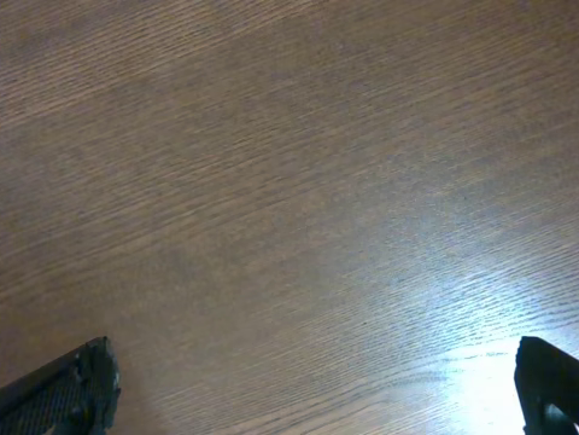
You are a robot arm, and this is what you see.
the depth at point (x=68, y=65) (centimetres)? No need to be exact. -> approximately 24 cm
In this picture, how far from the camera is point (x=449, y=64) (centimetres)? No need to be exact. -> approximately 25 cm
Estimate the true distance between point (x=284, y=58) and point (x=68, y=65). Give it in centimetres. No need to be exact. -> approximately 13 cm
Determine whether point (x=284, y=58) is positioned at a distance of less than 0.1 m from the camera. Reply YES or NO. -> NO
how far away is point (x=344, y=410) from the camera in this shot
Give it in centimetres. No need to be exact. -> approximately 29 cm
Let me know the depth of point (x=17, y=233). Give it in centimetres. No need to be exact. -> approximately 26 cm
